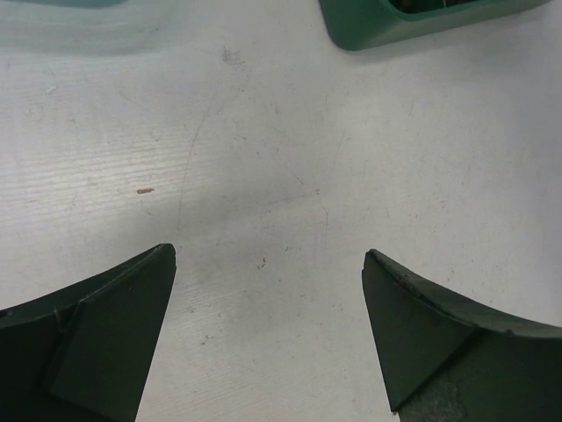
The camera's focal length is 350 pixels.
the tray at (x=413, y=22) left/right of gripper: right
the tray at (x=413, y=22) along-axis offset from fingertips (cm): 19
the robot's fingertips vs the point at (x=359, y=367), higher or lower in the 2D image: higher
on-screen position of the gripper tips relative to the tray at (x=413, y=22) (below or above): below
